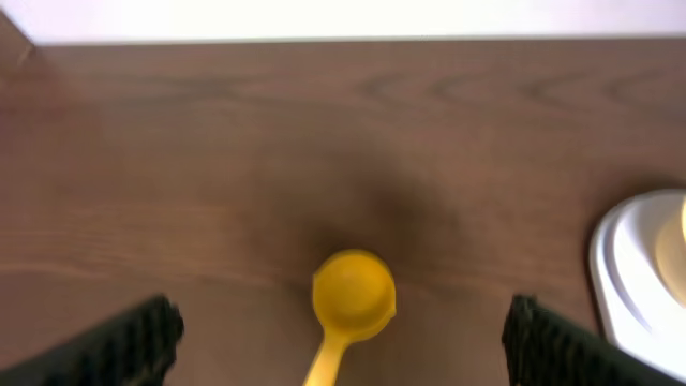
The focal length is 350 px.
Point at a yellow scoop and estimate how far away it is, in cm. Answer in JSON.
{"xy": [354, 290], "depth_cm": 28.2}
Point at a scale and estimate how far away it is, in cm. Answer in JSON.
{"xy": [641, 311], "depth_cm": 24.8}
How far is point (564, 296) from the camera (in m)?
0.289
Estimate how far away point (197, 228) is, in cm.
34.2
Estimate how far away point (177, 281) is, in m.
0.316
